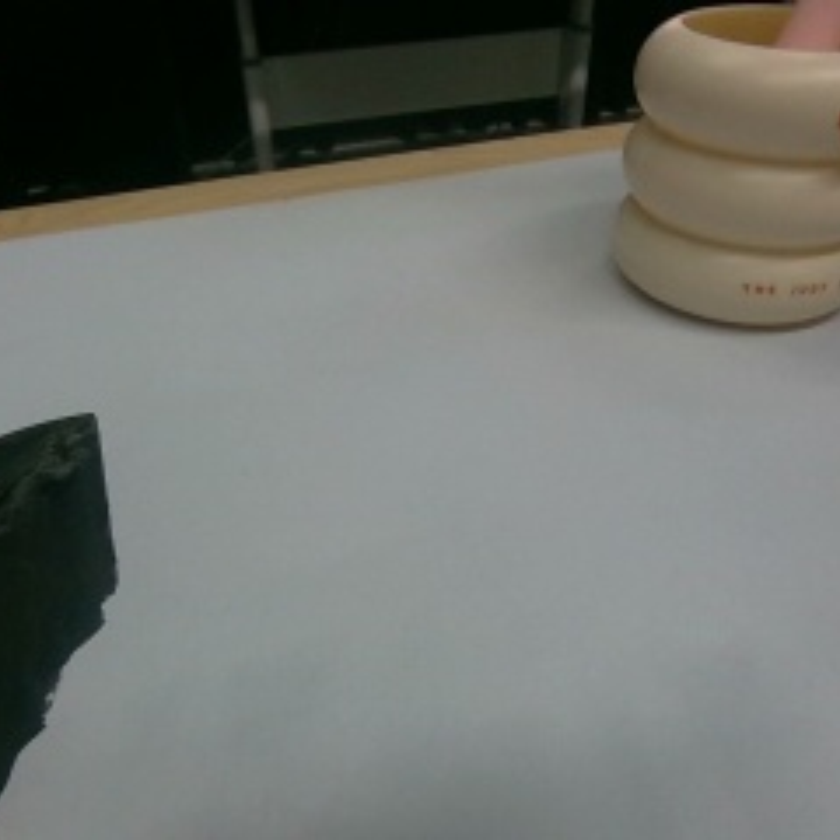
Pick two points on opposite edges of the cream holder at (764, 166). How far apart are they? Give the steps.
Actual size ≈ 9.3 cm
Opposite edges: (751, 325), (793, 51)
Apparent size = √((793 − 751)² + (325 − 51)²) = 277 px
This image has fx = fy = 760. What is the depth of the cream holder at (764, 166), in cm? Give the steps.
Depth = focal length × actual size / apparent size = 760 × 9.3 / 277 = 25.5 cm
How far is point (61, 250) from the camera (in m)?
0.356
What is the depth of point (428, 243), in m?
0.356
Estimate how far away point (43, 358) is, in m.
0.282
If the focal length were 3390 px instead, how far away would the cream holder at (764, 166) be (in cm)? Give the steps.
Depth = focal length × actual size / apparent size = 3390 × 9.3 / 277 = 113.8 cm
